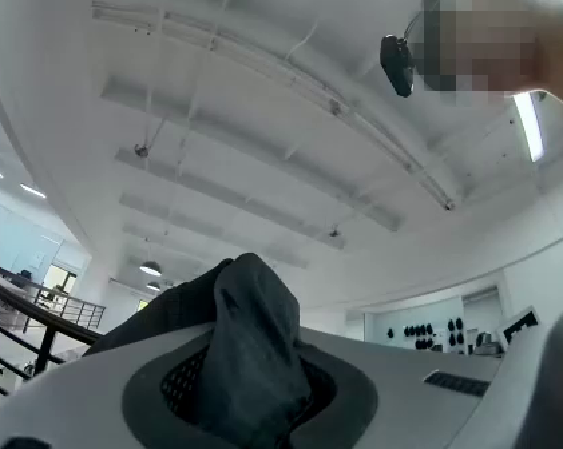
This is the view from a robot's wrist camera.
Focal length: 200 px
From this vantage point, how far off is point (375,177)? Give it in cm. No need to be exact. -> about 310 centimetres
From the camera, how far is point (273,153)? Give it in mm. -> about 2903 millimetres
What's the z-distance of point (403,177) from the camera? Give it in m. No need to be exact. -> about 2.99 metres
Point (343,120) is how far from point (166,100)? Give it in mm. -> about 2244 millimetres
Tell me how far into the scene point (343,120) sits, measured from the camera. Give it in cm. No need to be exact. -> about 214 centimetres
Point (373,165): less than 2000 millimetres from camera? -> no
